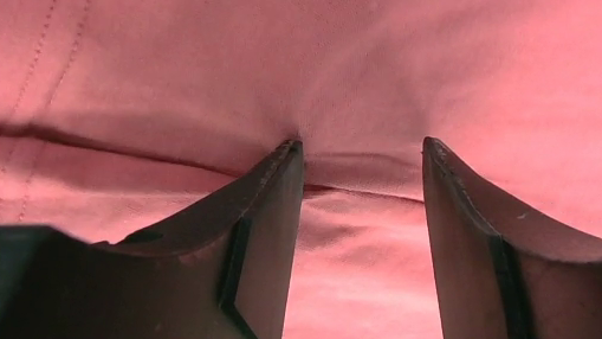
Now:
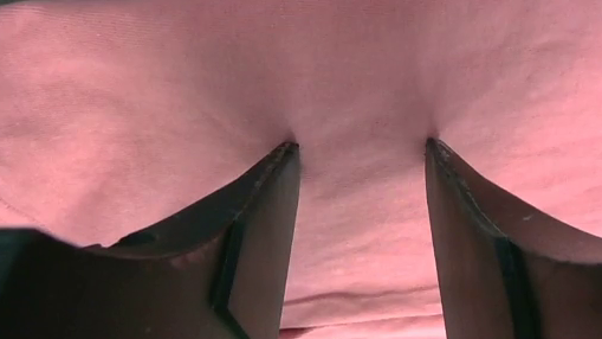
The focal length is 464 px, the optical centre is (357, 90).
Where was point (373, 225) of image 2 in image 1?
hidden
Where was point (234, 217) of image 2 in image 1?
on the gripper
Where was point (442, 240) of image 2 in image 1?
on the gripper
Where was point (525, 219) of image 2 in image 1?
on the gripper
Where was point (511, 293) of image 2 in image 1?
on the gripper
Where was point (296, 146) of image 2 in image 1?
on the gripper
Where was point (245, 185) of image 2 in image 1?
on the gripper
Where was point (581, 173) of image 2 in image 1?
out of view
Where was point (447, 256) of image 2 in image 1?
on the gripper
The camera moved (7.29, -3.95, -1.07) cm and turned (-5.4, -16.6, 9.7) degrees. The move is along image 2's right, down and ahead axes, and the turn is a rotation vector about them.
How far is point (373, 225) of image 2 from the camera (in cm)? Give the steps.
Match in image 1: hidden, so can't triangulate
Estimated depth: about 16.2 cm
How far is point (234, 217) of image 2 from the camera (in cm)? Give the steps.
Match in image 1: it moves with the camera, so can't triangulate
Estimated depth: about 8.4 cm
